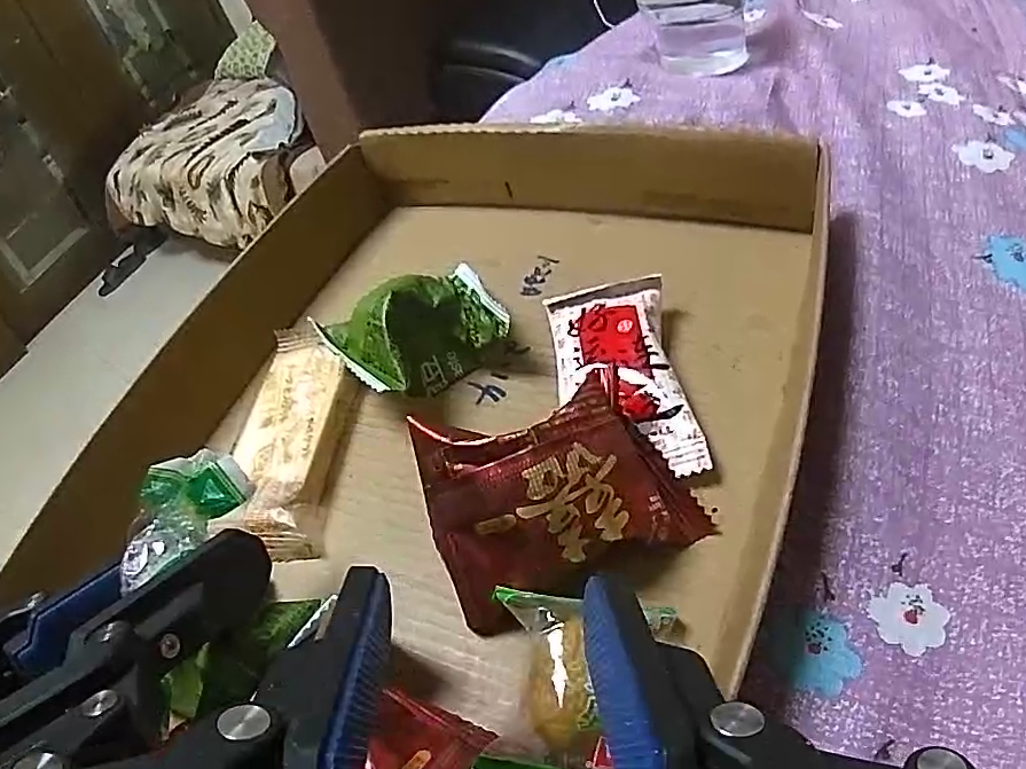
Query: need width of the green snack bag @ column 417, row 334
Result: Best guess: 49 millimetres.
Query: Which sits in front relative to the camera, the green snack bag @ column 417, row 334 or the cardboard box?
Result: The nearer one is the green snack bag.
